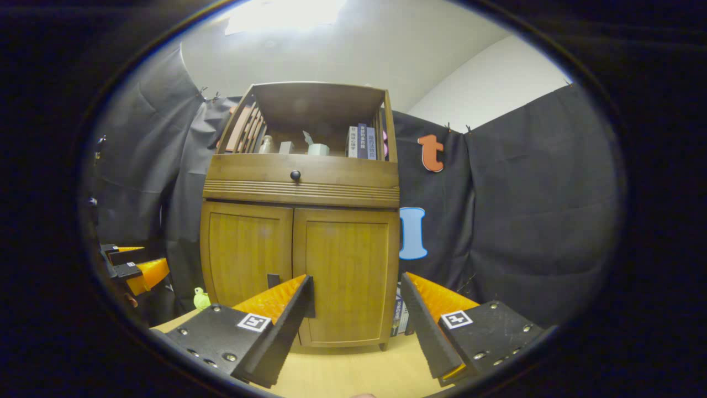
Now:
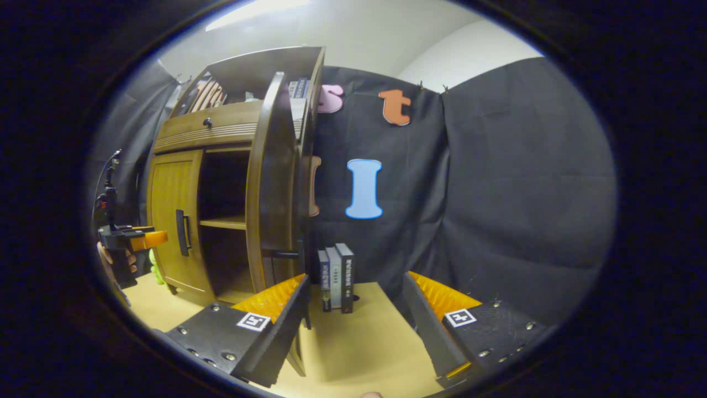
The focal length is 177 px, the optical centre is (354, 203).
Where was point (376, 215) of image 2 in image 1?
[422, 255]
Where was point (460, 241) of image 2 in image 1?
[486, 269]
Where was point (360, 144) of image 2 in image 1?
[407, 191]
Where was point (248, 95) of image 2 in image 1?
[307, 137]
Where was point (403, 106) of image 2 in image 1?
[437, 152]
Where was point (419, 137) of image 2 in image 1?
[451, 182]
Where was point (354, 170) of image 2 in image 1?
[404, 218]
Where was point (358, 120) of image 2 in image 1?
[401, 167]
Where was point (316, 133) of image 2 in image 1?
hidden
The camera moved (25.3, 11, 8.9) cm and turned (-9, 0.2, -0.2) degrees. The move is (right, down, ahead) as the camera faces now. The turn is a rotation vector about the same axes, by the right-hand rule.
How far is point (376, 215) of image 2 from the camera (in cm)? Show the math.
Same point in image 1: (422, 255)
Lens distortion: too large to triangulate
Estimated depth ≈ 81.0 cm
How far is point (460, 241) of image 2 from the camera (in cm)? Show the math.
Same point in image 1: (486, 269)
Lens distortion: too large to triangulate
Estimated depth ≈ 72.3 cm
